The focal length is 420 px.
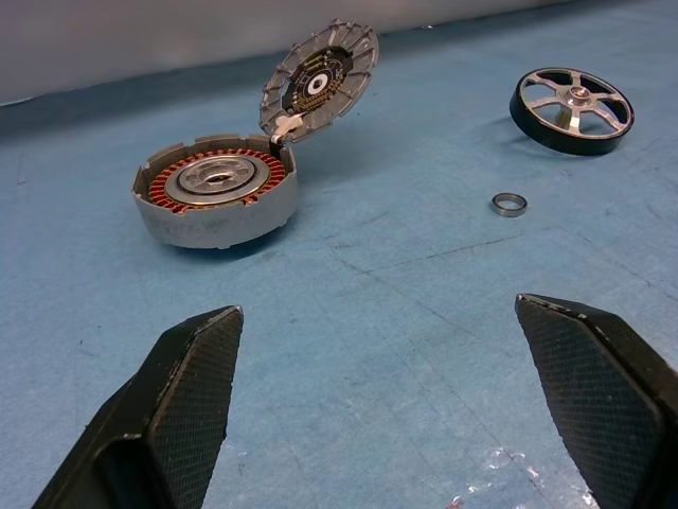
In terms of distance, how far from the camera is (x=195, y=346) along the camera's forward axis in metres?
0.079

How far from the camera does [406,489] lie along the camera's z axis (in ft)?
0.563

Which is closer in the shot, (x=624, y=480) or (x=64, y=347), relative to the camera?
(x=624, y=480)

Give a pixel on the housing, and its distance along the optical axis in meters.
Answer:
[215, 195], 0.254 meters

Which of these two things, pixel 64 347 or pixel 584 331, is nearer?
pixel 584 331

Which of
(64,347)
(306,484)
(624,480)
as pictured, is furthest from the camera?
(64,347)

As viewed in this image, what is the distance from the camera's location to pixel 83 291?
25.0 cm

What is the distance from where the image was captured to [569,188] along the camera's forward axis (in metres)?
0.312

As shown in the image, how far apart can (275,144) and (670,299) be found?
0.257 metres

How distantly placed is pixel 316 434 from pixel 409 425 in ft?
0.140

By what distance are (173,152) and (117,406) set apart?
251mm

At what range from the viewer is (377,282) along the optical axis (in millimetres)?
249

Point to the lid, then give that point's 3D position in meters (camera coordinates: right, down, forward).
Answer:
(319, 80), at (-0.013, -0.120, 0.285)

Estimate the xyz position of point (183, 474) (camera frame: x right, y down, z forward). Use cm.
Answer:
(-2.6, 3.7, 7.1)

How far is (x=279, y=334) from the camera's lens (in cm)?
22.6

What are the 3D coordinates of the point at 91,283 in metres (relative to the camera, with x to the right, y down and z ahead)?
(-0.151, 0.017, 0.254)

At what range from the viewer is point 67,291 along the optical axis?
251mm

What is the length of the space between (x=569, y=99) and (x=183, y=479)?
40.1cm

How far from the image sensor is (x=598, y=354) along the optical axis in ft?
0.244
